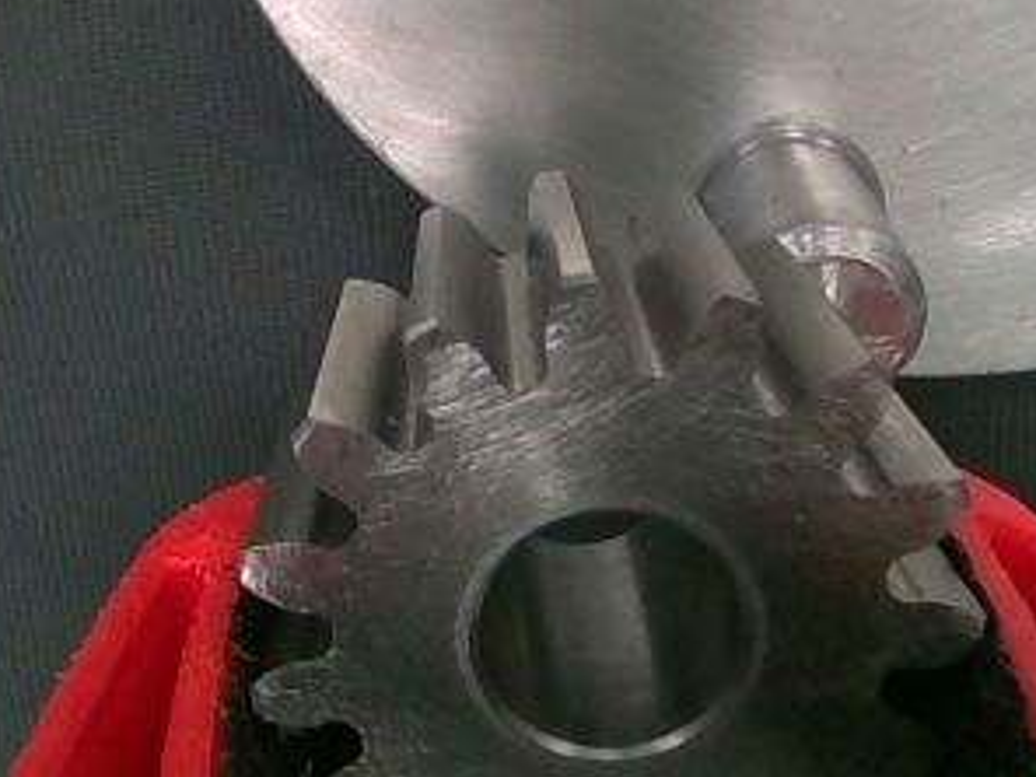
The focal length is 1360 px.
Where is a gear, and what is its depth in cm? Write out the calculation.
Position in the image: (519, 442)
Edge pixels: (309, 418), (875, 701)
Span in pixels = sqrt((875 - 309)^2 + (701 - 418)^2) = 633 px
Real span: about 3.6 cm
Depth = focal length * real span / span in pixels = 1360 * 3.6 / 633 = 7.7 cm
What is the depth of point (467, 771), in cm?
7.7
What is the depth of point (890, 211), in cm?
12.2
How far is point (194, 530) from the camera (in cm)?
8.2
